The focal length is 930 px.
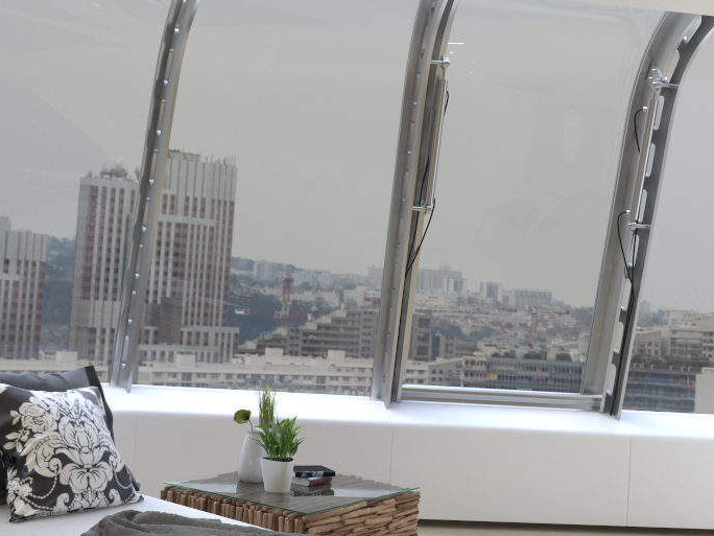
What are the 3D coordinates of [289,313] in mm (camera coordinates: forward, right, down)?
(5997, -437, 298)

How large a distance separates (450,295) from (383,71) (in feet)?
4.96

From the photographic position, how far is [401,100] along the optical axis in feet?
18.9

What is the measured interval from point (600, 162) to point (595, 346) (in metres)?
1.24

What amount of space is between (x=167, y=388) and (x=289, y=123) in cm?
187

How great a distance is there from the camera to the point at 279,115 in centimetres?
568

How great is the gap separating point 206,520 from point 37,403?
2.81ft

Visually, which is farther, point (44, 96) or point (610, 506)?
point (610, 506)

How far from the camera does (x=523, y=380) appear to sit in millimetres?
6306

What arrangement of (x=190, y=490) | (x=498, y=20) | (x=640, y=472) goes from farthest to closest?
(x=640, y=472) → (x=498, y=20) → (x=190, y=490)

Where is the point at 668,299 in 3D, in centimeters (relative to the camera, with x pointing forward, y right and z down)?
(629, 211, 21)

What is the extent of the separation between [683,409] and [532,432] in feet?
4.47

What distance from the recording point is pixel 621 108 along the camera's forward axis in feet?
19.4

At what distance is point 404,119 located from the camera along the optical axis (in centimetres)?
574

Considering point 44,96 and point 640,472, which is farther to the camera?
point 640,472

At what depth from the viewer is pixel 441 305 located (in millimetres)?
6107

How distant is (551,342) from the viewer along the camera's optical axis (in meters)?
6.26

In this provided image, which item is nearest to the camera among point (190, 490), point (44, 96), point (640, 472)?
point (190, 490)

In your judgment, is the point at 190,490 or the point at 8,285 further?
the point at 8,285

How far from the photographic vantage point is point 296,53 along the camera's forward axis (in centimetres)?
558

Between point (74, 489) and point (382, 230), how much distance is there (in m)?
2.93

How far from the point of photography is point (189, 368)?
601 cm

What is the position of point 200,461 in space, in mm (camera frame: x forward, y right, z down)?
(5519, -932, 1154)
